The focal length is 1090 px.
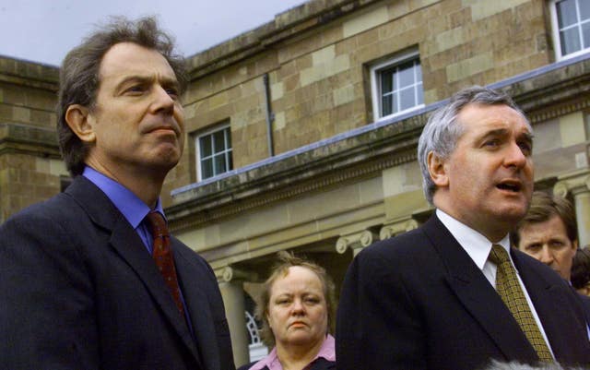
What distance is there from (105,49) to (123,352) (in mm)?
1154

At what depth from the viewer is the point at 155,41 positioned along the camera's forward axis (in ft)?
13.4

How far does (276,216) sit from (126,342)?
14.6 m

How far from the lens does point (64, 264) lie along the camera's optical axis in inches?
132

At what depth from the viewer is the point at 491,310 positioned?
393cm

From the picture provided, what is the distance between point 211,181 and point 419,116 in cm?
478

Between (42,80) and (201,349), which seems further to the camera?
(42,80)

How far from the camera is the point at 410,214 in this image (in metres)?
15.7

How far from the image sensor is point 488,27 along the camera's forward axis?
1783 centimetres

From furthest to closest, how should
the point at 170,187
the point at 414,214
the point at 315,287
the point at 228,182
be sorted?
the point at 170,187 → the point at 228,182 → the point at 414,214 → the point at 315,287

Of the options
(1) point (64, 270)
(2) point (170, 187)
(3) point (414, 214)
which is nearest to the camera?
(1) point (64, 270)

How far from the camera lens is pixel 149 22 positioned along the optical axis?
13.6 ft

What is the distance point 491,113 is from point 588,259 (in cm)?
280

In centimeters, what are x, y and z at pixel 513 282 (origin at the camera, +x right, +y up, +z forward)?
(83, -37, 416)

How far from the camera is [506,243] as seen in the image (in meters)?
4.30

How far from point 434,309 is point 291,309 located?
2.54 metres

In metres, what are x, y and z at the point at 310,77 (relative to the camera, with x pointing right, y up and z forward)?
(0.29, 2.07, 20.84)

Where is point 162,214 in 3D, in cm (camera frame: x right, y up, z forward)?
(-47, -11, 389)

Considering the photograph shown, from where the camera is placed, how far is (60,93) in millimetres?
3969

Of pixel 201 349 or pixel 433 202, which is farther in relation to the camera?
pixel 433 202

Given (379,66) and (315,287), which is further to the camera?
(379,66)

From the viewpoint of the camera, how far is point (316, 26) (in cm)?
2062

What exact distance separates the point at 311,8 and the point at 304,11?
0.22m
